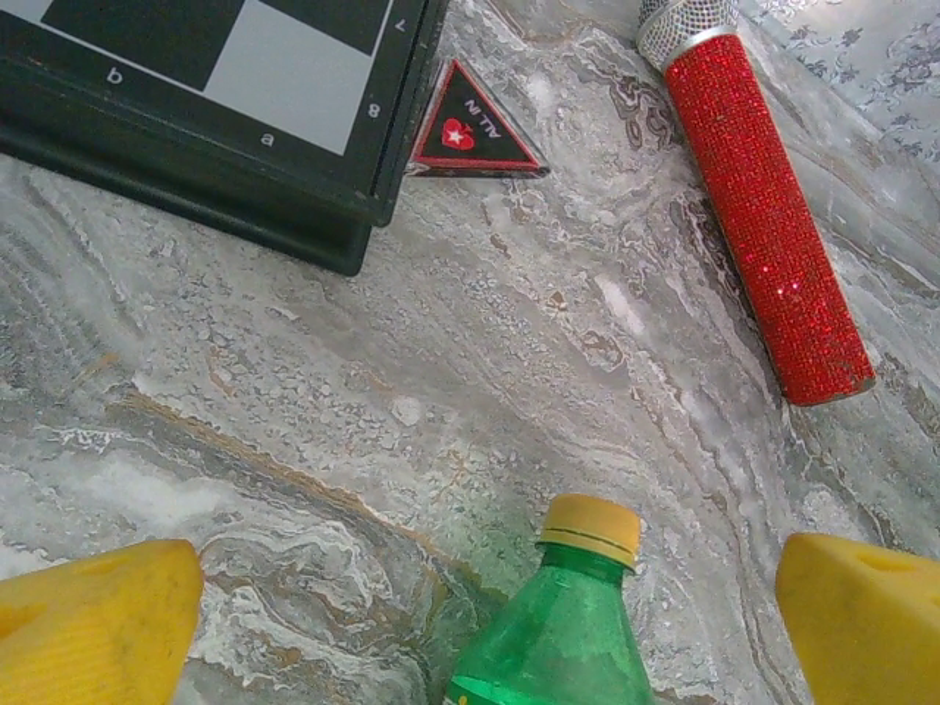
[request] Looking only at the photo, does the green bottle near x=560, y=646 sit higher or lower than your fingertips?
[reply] Lower.
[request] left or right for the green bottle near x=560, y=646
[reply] Right.
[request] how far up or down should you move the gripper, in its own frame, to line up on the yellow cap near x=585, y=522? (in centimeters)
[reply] Down by 5.1 centimeters.
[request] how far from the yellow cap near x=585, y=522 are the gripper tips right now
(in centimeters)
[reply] Approximately 9.1 centimeters.
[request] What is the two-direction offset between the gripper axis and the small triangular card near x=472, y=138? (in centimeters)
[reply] Left by 0.6 centimeters and up by 4.9 centimeters.
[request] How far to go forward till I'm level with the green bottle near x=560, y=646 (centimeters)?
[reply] Approximately 3.8 centimeters.
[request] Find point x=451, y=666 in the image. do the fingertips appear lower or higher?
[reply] Higher.
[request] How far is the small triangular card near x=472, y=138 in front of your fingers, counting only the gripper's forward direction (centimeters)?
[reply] Approximately 18.8 centimeters.
